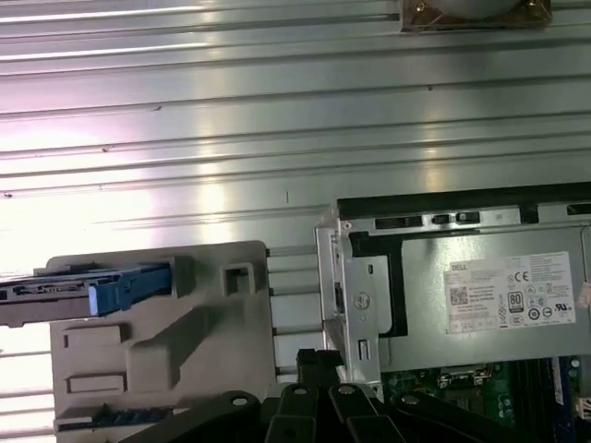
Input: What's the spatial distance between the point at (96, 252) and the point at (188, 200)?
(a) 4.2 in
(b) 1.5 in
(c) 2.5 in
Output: (a) 4.2 in
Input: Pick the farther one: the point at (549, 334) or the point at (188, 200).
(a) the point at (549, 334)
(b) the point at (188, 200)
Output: (b) the point at (188, 200)
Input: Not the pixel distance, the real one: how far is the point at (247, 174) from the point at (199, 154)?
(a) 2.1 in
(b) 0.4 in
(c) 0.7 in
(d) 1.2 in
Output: (a) 2.1 in
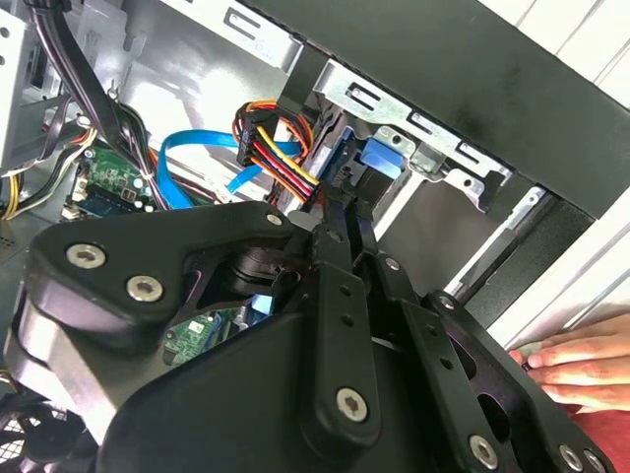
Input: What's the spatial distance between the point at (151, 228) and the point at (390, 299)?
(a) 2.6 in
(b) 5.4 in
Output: (a) 2.6 in
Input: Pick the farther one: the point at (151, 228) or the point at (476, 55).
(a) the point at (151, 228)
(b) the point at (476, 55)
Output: (b) the point at (476, 55)
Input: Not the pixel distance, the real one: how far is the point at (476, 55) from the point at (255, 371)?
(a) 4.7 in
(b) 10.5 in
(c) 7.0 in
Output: (a) 4.7 in
